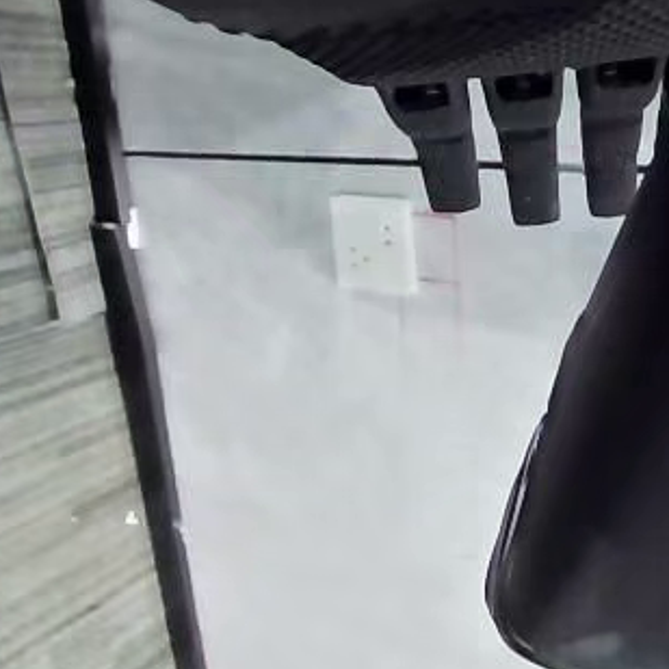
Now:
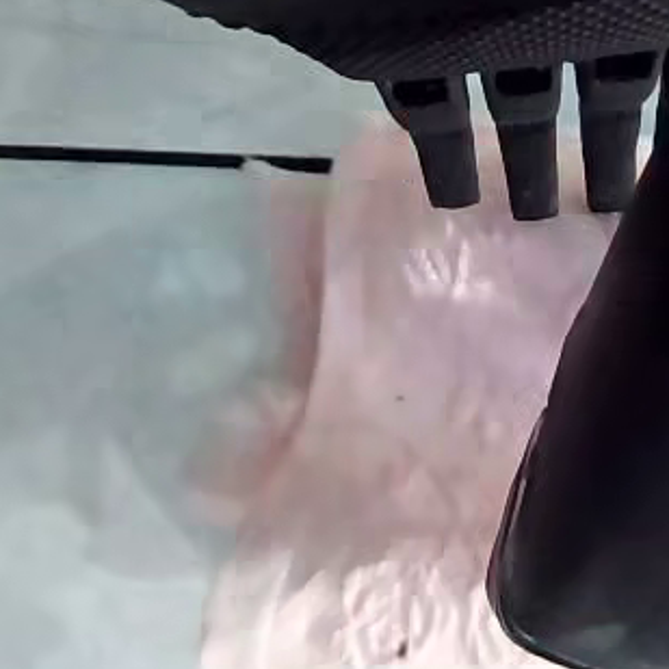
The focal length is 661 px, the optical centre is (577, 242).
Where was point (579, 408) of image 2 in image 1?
on the gripper
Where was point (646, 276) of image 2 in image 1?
on the gripper
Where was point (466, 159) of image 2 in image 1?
on the gripper
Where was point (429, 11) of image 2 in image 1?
on the gripper
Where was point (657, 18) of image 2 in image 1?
on the gripper
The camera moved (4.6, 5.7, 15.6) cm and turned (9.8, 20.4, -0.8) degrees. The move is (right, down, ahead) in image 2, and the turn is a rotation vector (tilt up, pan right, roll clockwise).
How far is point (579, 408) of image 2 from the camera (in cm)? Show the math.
Match in image 1: it moves with the camera, so can't triangulate
Depth by eye ≈ 6.9 cm
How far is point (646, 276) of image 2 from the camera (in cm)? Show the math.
Match in image 1: it moves with the camera, so can't triangulate
Depth by eye ≈ 6.1 cm
